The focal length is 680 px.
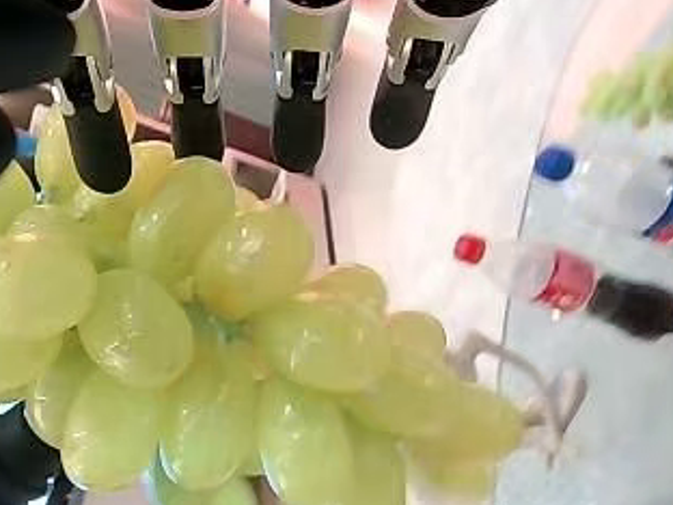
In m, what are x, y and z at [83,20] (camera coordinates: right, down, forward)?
(-0.041, -0.037, 0.111)

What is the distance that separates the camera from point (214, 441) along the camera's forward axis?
0.440 ft

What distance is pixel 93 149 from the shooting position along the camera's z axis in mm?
142

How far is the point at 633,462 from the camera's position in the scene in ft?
2.229

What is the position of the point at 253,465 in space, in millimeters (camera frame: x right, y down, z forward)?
(-18, 46, 140)

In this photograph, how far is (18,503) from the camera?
0.208 m

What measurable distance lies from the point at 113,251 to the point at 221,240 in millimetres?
27

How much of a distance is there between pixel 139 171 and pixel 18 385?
58 millimetres

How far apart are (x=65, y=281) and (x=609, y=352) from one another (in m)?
0.718

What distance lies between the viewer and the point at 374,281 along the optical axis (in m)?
0.158

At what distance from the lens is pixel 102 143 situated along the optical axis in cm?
14.2

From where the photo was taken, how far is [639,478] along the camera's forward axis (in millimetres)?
665

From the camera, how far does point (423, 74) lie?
0.171m

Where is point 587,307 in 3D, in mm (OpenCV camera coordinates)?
(232, 54, 662)

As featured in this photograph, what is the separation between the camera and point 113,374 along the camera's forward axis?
0.431 ft

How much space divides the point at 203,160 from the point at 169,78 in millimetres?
19
